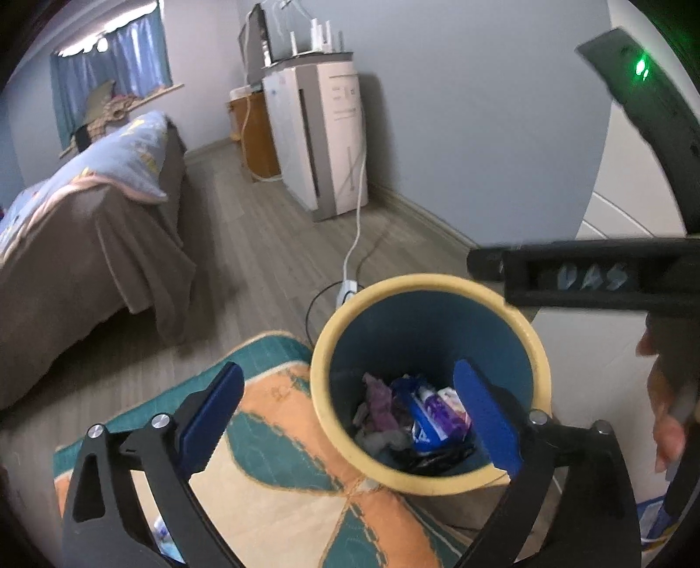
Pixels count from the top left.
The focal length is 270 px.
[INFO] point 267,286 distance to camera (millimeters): 753
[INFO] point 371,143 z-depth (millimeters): 905
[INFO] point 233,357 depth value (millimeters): 305
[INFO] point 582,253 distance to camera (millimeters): 61
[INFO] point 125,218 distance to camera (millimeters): 454
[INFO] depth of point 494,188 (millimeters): 550
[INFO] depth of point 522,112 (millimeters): 374
